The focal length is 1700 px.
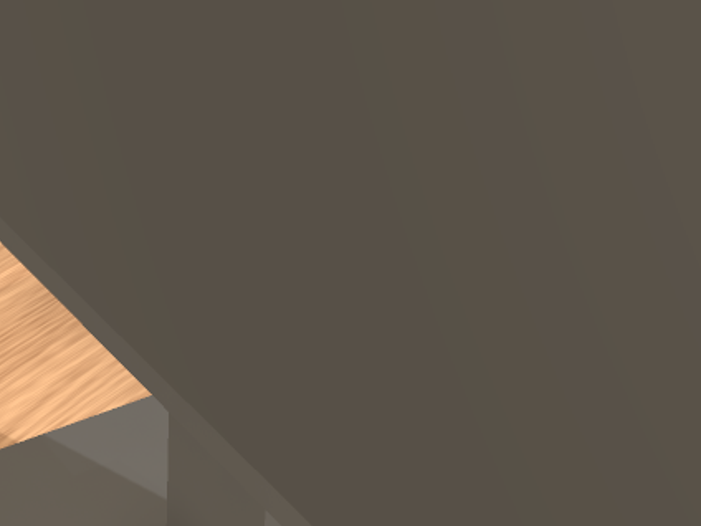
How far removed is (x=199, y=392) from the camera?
0.494 metres

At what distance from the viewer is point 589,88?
324mm

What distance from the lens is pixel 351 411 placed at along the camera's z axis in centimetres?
42.7

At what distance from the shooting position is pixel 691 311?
1.045 ft

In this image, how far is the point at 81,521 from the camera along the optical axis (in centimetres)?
58.2

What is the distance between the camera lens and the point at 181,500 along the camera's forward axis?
548mm

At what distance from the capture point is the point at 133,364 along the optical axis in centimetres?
52.8

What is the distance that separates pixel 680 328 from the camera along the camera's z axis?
322 mm
